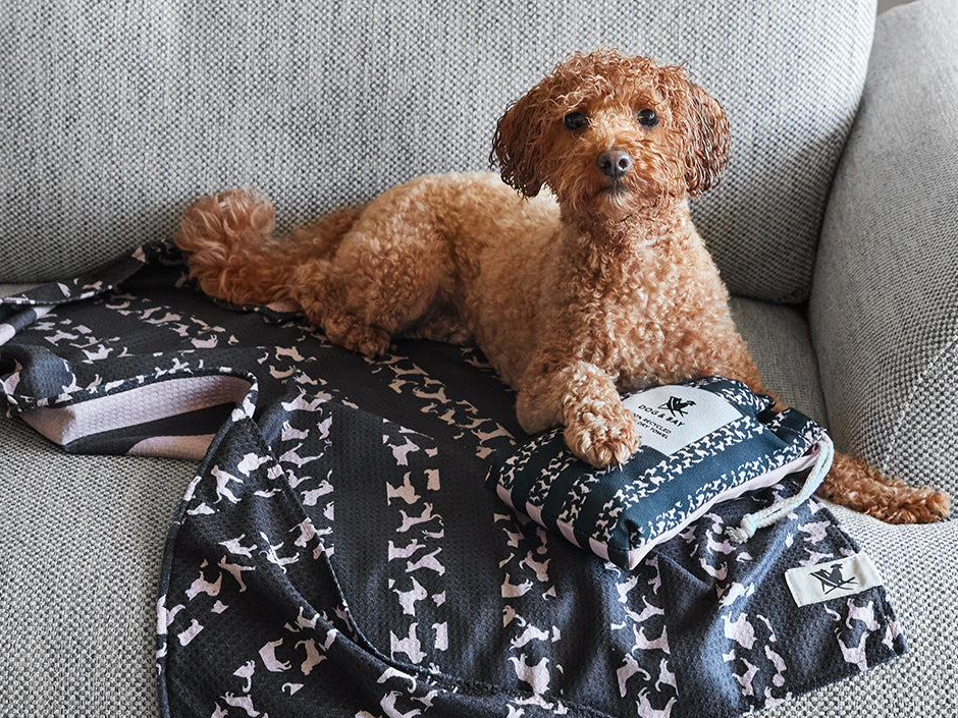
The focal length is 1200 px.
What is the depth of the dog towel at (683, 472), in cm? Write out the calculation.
Edge pixels: (509, 505), (823, 429)
True span ~ 28.5 cm
Span in the image = sqrt((823 - 509)**2 + (505 - 429)**2) = 323 px
Distance from the camera = focal length * true span / span in the image = 1200 * 28.5 / 323 = 105.9 cm
